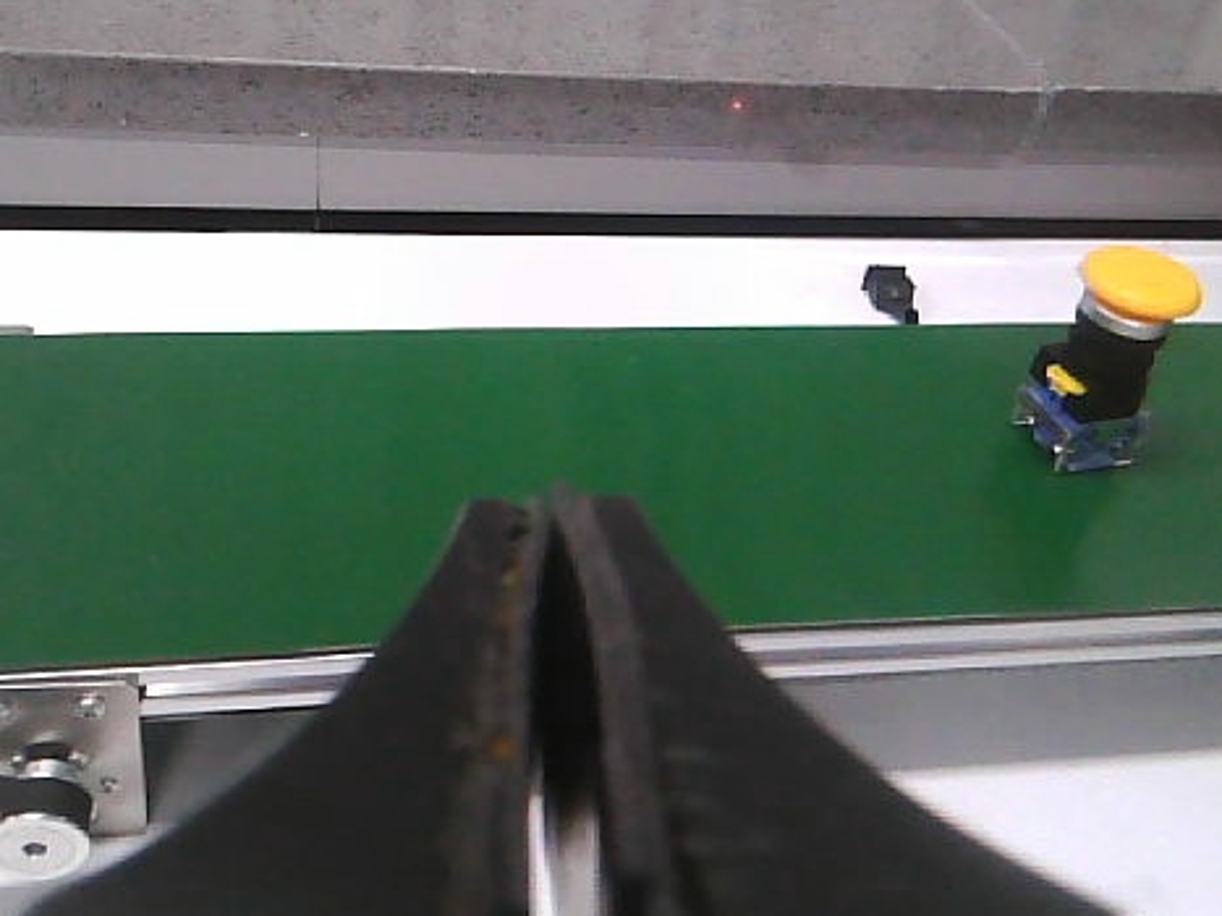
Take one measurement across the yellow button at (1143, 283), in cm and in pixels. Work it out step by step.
Real size: about 3.6 cm
Edge pixels: (1087, 283), (1199, 283)
Size in pixels = 1199 - 1087 = 112 px
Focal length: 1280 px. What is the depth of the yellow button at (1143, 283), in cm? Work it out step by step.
Distance = focal length * real size / size in pixels = 1280 * 3.6 / 112 = 41.1 cm
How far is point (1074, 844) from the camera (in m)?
0.40
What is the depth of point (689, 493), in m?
0.42
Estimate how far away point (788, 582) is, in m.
0.39
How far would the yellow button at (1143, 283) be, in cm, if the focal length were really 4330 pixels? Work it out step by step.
Distance = focal length * real size / size in pixels = 4330 * 3.6 / 112 = 139.2 cm
